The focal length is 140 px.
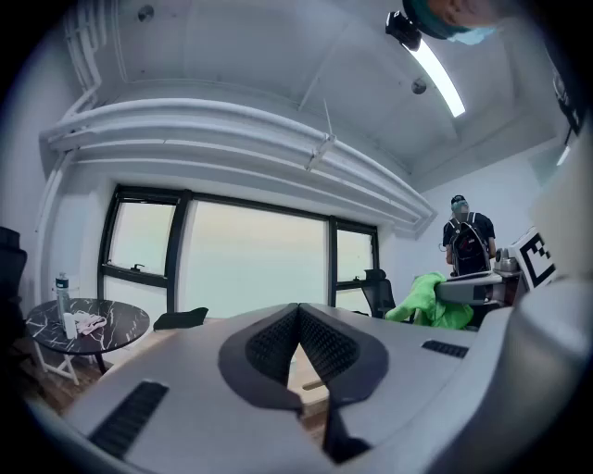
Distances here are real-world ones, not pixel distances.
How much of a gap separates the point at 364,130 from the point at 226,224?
93.88 inches

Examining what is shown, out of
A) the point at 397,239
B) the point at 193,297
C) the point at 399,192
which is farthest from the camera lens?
the point at 397,239

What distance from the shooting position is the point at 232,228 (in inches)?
51.84

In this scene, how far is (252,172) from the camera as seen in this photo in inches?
44.55

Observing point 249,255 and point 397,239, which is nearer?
point 249,255

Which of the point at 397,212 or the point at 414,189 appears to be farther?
the point at 414,189

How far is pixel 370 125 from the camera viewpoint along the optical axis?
1.637 m

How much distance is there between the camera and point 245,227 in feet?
4.477

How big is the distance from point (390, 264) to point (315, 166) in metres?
1.686

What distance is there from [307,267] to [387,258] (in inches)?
48.70

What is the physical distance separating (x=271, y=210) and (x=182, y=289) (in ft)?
3.841

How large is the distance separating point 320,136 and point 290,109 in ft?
3.519

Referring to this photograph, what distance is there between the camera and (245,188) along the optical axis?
112.0 centimetres

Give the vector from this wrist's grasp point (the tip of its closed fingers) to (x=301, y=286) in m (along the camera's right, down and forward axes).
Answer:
(0.061, 0.490, 1.367)

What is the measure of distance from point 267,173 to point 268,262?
85.9 cm

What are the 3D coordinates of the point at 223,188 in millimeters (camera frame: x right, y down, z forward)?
(-626, -426, 1114)

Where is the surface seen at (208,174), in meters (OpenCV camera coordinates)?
(-0.705, -0.511, 0.984)

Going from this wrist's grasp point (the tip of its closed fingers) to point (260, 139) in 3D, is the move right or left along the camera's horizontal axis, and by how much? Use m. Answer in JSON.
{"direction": "left", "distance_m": 0.252}

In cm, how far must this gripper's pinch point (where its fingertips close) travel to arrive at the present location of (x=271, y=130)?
99.9

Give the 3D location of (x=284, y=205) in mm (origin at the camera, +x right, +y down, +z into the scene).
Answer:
(-112, -334, 1486)

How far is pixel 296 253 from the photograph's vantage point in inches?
59.95

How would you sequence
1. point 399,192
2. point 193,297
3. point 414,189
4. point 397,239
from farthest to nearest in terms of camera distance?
point 414,189, point 397,239, point 399,192, point 193,297

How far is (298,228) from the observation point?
62.38 inches

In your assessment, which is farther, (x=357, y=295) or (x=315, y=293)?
(x=357, y=295)

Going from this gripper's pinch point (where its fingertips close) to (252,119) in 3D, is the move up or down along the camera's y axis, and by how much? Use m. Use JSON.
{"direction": "up", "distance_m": 0.759}

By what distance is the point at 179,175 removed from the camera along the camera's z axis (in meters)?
0.883

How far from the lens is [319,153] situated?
956 millimetres
